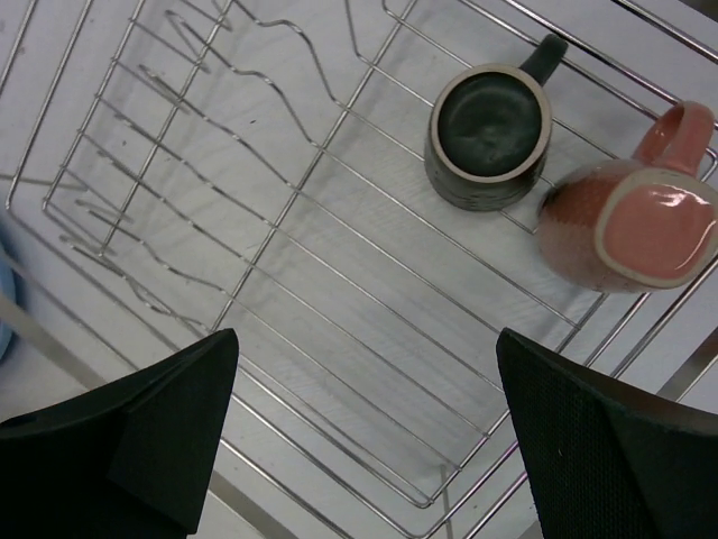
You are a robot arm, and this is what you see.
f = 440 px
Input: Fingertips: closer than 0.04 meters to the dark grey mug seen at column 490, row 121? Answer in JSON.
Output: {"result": false}
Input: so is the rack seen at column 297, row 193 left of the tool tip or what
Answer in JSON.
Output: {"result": true}
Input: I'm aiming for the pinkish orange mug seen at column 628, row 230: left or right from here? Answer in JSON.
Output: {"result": "right"}
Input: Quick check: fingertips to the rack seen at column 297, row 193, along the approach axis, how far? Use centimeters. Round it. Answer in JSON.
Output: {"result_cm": 16}
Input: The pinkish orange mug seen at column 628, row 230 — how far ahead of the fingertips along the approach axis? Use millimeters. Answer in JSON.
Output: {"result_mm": 38}
